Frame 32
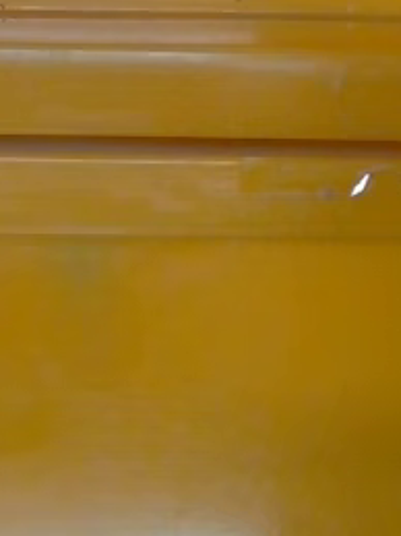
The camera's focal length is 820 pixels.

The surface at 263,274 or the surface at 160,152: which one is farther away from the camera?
The surface at 263,274.
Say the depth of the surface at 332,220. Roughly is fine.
About 6 inches.
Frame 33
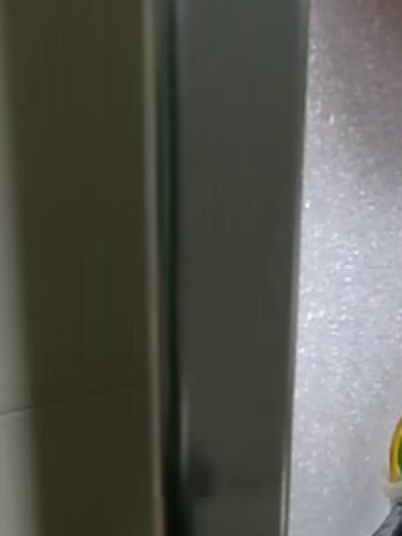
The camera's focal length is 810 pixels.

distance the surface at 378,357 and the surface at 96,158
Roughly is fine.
About 2 inches.
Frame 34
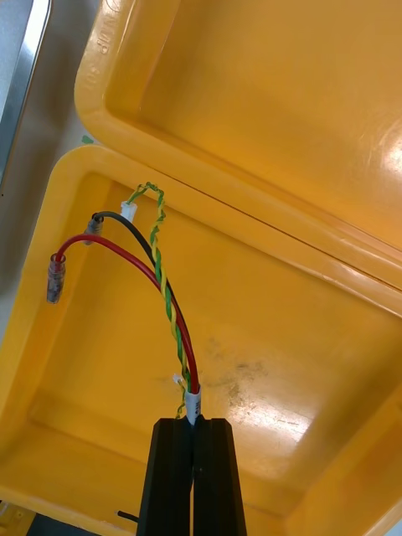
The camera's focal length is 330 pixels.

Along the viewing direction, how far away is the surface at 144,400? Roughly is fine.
About 12 inches.
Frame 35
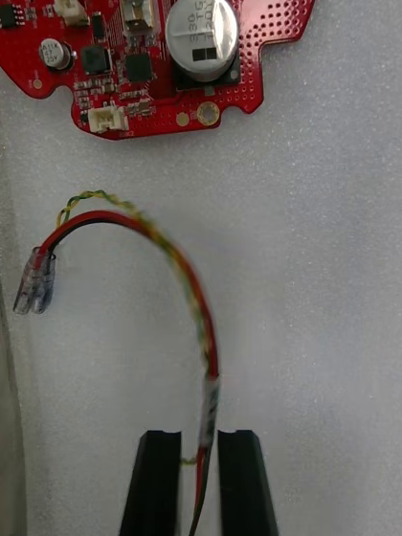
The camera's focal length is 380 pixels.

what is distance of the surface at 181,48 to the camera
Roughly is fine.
About 3 inches.
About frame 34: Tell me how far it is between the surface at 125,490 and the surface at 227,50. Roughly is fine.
About 15 inches.
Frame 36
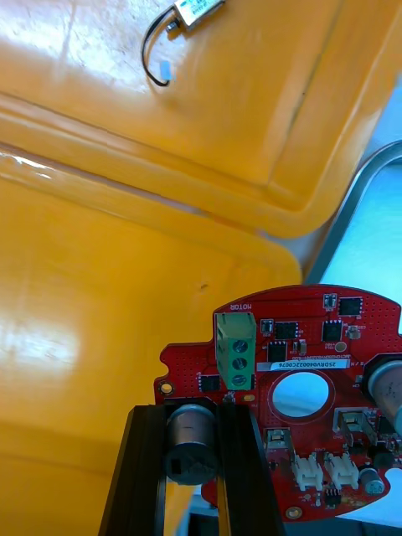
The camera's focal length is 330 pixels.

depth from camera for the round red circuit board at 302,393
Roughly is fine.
About 11 inches.
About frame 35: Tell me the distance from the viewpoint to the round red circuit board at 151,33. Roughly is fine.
About 4 inches.
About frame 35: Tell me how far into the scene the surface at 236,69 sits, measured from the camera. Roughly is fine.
About 4 inches.
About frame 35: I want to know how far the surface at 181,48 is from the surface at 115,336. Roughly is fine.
About 4 inches.
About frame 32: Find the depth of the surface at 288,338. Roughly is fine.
About 9 inches.
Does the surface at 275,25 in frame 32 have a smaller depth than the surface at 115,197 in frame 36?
No.
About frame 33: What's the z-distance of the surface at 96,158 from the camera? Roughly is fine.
About 4 inches.
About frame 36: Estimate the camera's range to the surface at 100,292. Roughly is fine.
About 10 inches.
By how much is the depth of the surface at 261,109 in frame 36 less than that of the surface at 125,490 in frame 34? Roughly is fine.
4 inches.
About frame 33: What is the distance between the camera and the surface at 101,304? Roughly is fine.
About 4 inches.
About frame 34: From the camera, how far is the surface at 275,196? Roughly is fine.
About 7 inches.
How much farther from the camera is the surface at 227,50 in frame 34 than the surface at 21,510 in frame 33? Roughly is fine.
5 inches.
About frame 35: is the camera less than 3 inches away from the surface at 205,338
No.
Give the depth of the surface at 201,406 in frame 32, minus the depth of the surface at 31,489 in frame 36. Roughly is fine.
-3 inches.
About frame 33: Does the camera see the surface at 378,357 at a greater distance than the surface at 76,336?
Yes.
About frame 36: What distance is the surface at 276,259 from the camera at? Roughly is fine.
About 7 inches.
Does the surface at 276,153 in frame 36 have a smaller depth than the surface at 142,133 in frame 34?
No.
